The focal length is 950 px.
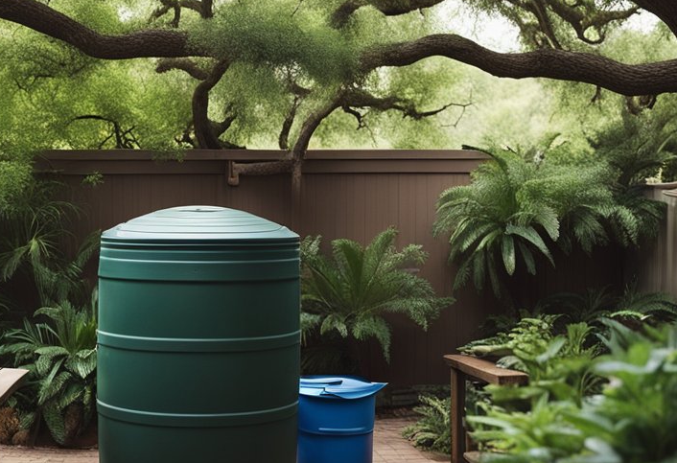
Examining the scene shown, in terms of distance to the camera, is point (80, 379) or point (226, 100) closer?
point (80, 379)

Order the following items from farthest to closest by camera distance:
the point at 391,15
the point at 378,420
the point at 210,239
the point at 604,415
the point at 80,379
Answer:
the point at 391,15, the point at 378,420, the point at 80,379, the point at 210,239, the point at 604,415

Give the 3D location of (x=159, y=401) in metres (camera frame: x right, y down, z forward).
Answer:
(-0.82, 0.78, 4.27)

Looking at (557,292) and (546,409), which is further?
(557,292)

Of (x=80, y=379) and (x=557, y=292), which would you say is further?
(x=557, y=292)

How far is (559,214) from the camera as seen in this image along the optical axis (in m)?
7.74

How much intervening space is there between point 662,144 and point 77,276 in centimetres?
525

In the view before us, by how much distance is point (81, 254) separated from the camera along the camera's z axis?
7.34m

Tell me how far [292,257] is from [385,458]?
2.19 metres

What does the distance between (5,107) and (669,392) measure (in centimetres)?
637

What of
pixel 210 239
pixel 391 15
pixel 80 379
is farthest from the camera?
pixel 391 15

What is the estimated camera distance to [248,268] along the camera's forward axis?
4337mm

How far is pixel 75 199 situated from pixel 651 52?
22.9 feet

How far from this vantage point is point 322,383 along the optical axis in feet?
17.1

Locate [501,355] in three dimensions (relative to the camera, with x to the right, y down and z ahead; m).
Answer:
(1.20, 0.91, 7.10)

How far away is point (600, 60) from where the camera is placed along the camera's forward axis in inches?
304

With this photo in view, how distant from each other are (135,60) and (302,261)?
3.25 metres

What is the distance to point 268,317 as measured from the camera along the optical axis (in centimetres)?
441

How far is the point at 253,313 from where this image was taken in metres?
4.35

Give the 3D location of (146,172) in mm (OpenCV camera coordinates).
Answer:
(-1575, -488, 7663)

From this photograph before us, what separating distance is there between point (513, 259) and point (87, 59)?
3.93 metres

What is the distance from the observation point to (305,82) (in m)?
7.79

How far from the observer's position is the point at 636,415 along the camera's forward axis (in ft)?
9.00
